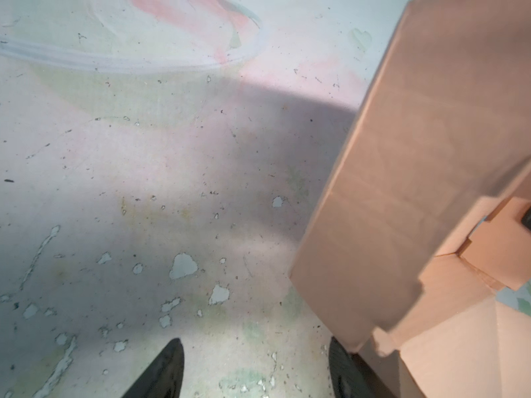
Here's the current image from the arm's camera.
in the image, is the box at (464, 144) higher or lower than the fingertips higher
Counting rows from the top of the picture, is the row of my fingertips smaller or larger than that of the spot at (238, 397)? smaller
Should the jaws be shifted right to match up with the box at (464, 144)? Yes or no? yes
